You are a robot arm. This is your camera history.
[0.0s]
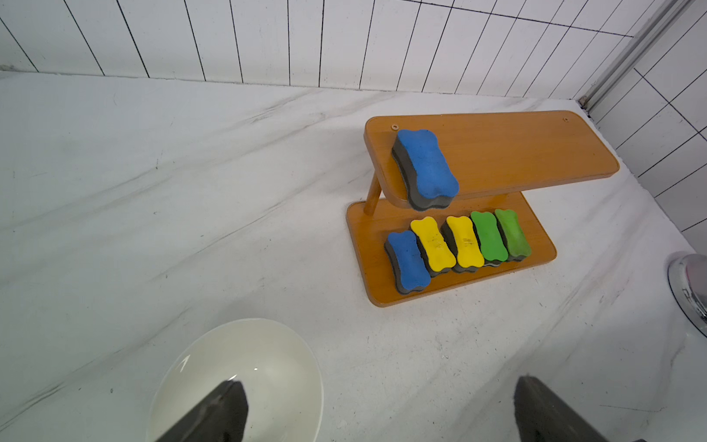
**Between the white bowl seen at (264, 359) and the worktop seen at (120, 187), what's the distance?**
About 26.0 centimeters

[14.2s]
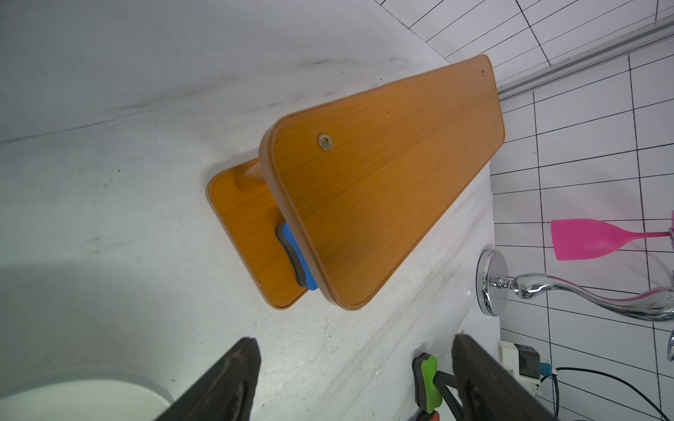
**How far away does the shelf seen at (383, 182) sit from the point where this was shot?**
About 14.0 centimeters

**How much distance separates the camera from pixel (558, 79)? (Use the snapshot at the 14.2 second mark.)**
About 59.1 centimeters

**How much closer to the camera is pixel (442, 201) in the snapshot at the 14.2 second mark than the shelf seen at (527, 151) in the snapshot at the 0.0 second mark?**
11.2 centimeters

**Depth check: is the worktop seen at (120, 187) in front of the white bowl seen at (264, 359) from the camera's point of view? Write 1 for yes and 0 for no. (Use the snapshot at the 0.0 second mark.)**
0

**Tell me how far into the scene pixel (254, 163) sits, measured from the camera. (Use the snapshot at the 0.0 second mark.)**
About 40.9 centimeters

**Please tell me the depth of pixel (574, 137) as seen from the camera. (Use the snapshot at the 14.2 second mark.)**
About 57.2 centimeters

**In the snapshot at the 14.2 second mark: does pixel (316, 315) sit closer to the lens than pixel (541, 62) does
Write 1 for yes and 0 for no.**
1

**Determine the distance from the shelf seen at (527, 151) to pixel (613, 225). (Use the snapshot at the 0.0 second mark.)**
About 33.2 centimeters

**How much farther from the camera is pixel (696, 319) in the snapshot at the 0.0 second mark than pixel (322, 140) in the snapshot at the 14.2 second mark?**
28.5 centimeters

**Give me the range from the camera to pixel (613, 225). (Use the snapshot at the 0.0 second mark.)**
About 47.7 centimeters

